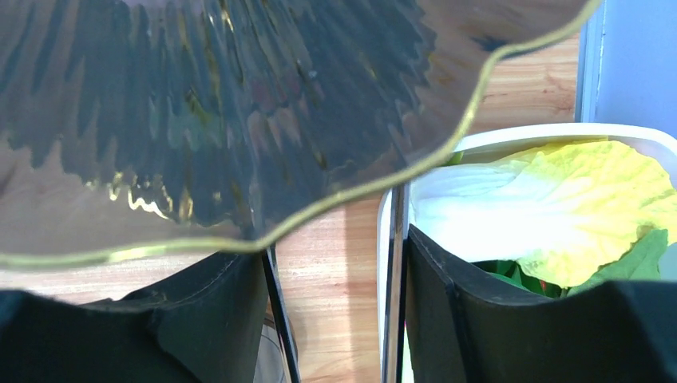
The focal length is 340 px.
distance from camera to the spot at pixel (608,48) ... 14.8 in
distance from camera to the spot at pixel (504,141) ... 9.6 in
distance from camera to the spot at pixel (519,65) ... 12.7 in
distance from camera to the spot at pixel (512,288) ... 3.1 in
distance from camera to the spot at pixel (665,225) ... 9.6 in
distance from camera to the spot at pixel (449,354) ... 3.0 in
